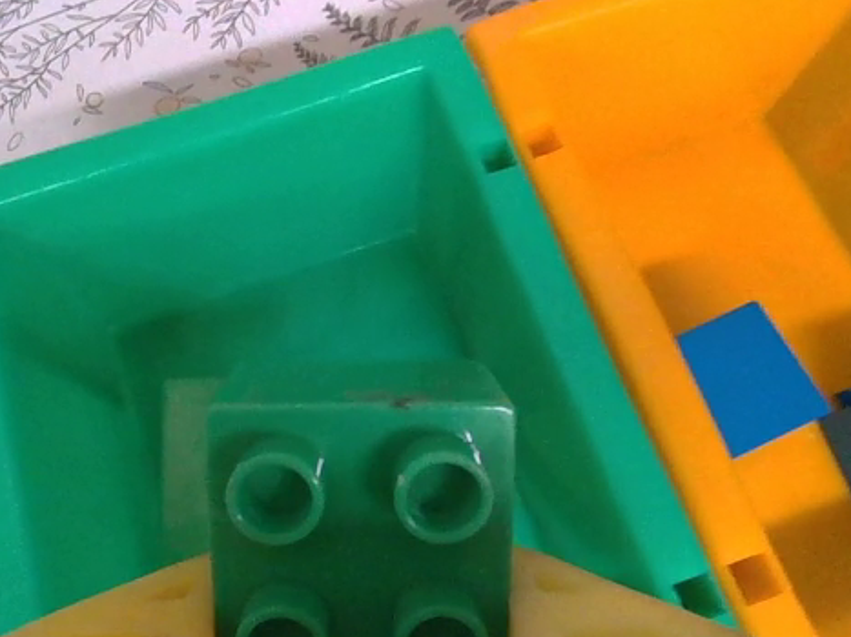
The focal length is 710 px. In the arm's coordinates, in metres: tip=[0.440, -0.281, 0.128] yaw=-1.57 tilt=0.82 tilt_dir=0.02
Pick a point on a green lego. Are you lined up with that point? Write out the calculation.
Green lego: pixel (365, 512)
Where the gripper would land if lowered straight down: (366, 589)
Offset right in the image ≈ 0.000 m
Offset up in the image ≈ 0.008 m
Image right, in the arm's axes = (cos(yaw), sin(yaw)) = (cos(-1.57), sin(-1.57)) = (0.001, -1.000)
Image up, in the arm's axes = (-sin(yaw), cos(yaw)) = (1.000, 0.001)
Move = offset right · image right + offset up · image up = 0.000 · (0.001, -1.000) + 0.008 · (1.000, 0.001) = (0.008, 0.000) m
Target = tip + move = (0.440, -0.281) + (0.008, 0.000) = (0.448, -0.281) m
Distance to move = √(0.008² + 0.000²) = 0.008 m
Lined up (within 0.02 m)? 0.008 < 0.02, so yes
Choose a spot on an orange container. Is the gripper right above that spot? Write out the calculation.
Orange container: pixel (620, 202)
Where the gripper would land if lowered straight down: (366, 589)
Offset right in the image ≈ 0.079 m
Offset up in the image ≈ 0.114 m
Image right, in the arm's axes = (cos(yaw), sin(yaw)) = (cos(-1.57), sin(-1.57)) = (0.001, -1.000)
Image up, in the arm's axes = (-sin(yaw), cos(yaw)) = (1.000, 0.001)
Move = offset right · image right + offset up · image up = 0.079 · (0.001, -1.000) + 0.114 · (1.000, 0.001) = (0.114, -0.079) m
Target = tip + move = (0.440, -0.281) + (0.114, -0.079) = (0.554, -0.360) m
Distance to move = √(0.114² + (-0.079)²) = 0.139 m
Lined up (within 0.02 m)? 0.139 ≥ 0.02, so no
